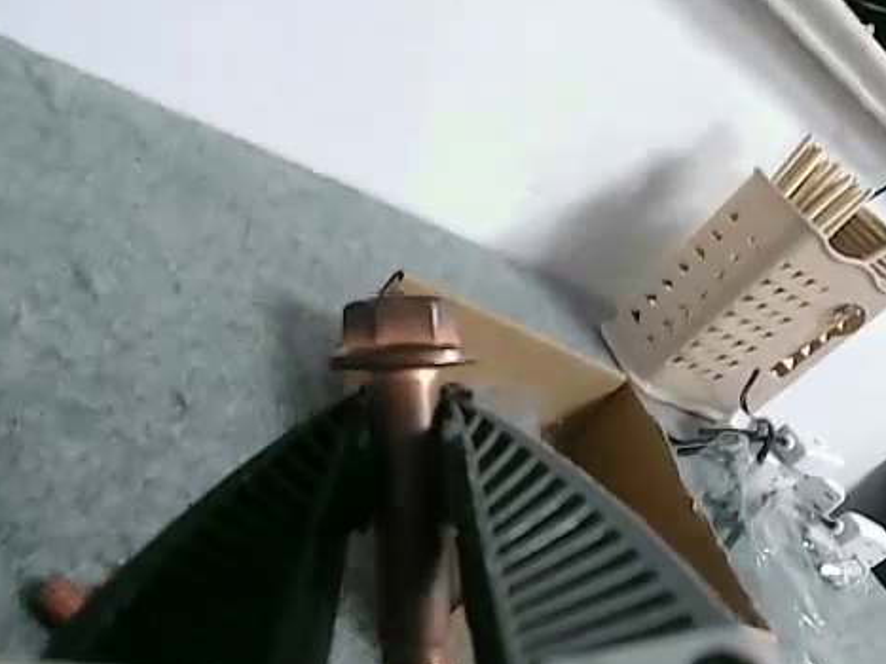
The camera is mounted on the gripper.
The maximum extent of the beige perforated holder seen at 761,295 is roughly 7.8 inches.
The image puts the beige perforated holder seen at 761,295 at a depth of 22.1 inches.
